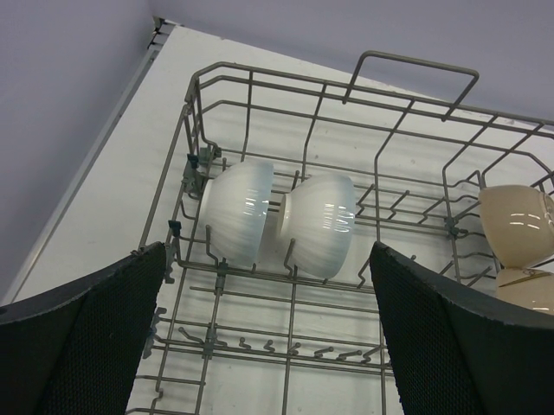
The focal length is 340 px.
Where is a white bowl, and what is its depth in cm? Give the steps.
Location: (316, 212)
Endpoints: (308, 272), (322, 175)
Size in pixels = √((322 − 308)² + (272 − 175)²) = 98 px
True size ≈ 10.3 cm
Distance = focal length × true size ÷ size in pixels = 340 × 10.3 ÷ 98 = 35.7 cm
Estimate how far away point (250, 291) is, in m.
0.41
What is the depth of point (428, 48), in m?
0.56
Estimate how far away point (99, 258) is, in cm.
41.3
